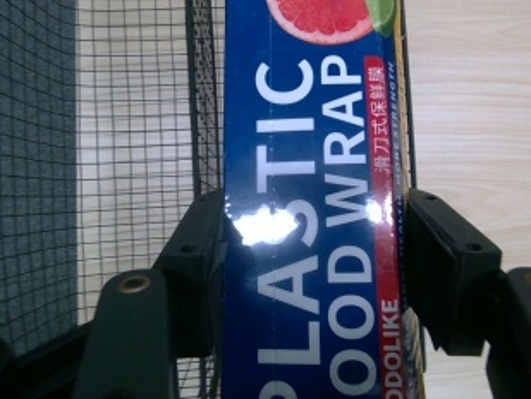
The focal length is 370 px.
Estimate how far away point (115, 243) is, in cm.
34.3
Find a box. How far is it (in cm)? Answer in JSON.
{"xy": [318, 341], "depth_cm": 8.0}
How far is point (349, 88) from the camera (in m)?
0.088
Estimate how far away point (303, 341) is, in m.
0.080
